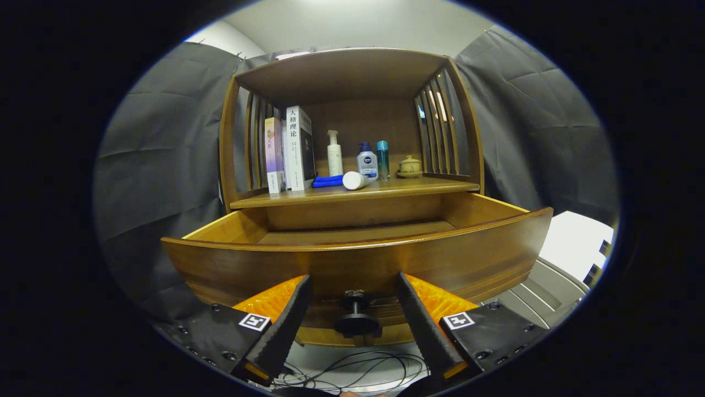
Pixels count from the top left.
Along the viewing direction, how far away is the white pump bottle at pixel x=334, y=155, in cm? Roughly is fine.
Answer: The white pump bottle at pixel x=334, y=155 sits about 52 cm away.
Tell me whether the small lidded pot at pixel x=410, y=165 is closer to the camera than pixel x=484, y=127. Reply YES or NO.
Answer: YES.
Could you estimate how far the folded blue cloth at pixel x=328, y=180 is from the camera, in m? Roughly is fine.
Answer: Estimated at 0.49 m.
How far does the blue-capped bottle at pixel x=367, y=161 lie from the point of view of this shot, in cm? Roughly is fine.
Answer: I'd say 52 cm.
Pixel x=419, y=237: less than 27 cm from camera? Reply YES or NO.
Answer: YES.
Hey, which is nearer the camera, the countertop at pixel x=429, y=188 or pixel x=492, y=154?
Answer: That would be the countertop at pixel x=429, y=188.
